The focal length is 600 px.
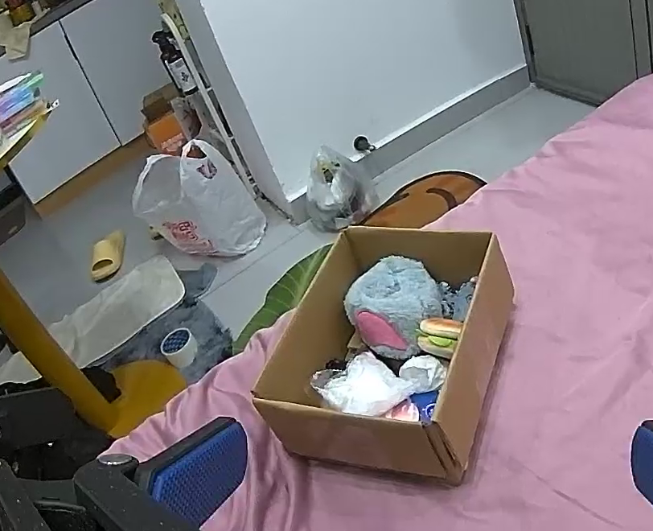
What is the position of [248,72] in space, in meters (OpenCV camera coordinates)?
(-0.203, -0.472, 1.431)

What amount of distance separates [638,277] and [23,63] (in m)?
2.399

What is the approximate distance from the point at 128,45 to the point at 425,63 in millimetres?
1358

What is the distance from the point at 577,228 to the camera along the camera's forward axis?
585 millimetres

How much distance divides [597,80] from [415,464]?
4.999 feet

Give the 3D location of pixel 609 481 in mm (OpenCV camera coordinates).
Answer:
(197, 156, 374)

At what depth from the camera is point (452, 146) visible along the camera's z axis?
170.7cm

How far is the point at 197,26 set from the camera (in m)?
1.427

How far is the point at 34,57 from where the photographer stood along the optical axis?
215.3 cm

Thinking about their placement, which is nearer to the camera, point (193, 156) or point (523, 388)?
point (523, 388)

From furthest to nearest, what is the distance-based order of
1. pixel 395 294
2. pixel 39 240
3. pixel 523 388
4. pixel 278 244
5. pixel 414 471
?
pixel 39 240 > pixel 278 244 > pixel 395 294 > pixel 523 388 > pixel 414 471

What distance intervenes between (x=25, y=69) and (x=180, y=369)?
158.8 cm

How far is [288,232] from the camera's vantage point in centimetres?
164.8

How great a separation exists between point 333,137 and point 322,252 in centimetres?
33.1

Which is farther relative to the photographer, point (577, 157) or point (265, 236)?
point (265, 236)

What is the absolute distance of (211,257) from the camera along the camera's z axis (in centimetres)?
166.9

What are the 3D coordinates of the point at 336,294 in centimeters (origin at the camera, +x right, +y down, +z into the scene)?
(0.9, 2.6, 55.8)

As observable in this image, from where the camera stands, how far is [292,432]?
18.17 inches

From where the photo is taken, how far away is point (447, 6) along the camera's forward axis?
1.586 meters

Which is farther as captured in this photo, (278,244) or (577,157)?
(278,244)

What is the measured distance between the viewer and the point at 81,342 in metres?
1.595

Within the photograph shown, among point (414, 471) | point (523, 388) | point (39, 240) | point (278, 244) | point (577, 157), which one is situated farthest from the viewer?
point (39, 240)

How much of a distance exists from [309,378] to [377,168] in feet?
4.081
